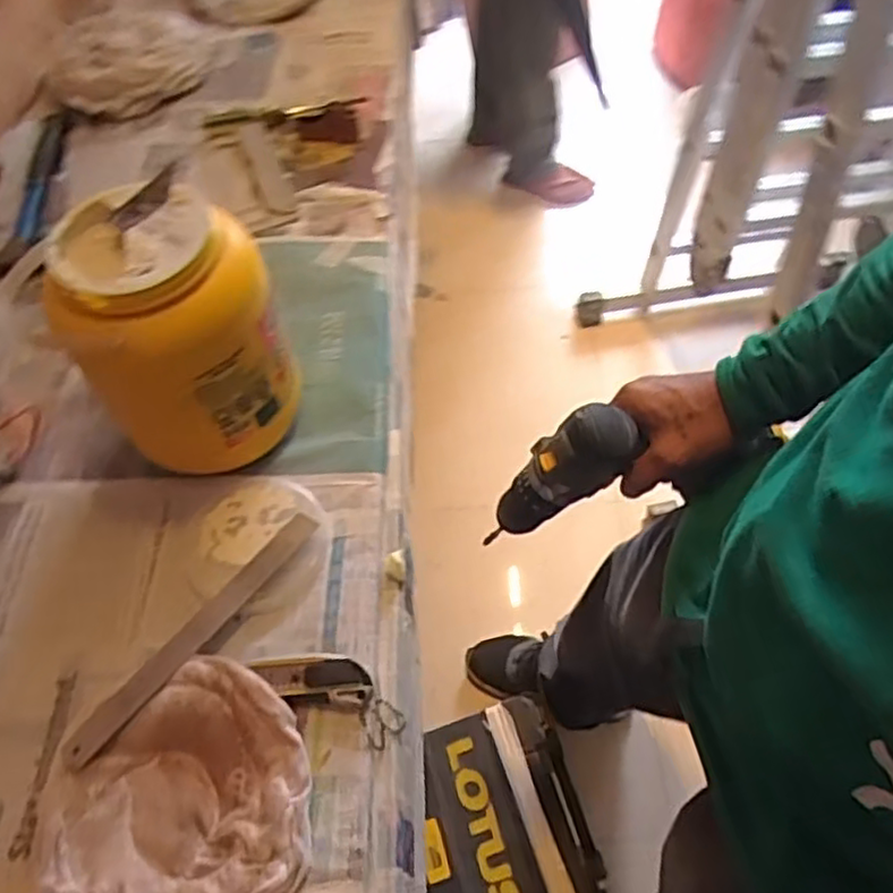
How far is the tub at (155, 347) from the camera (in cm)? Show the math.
Edge pixels: (176, 183), (176, 473)
Actual size ~ 23.2 cm
Apparent size = 473 - 183 = 290 px
Focal length ~ 750 px
Depth = focal length * actual size / apparent size = 750 * 23.2 / 290 = 60.0 cm
